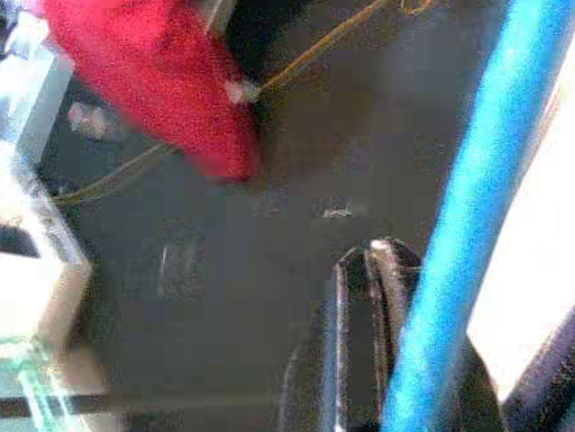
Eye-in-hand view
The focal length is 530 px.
What depth would a depth sensor at the camera report for point 140,92?

112.6 centimeters

Which is the more faraway one, point 135,67 or point 573,316?

Point 135,67

What is the direct line distance between point 131,75 and point 124,11?

12.7 centimeters

Find the distance between point 131,75 and the camera.

110.0 centimeters

Distance of point 140,92 relative to point 135,67?

5.9 centimeters

Could you estimate how far point 124,11 is from the camera?

103.1 centimeters

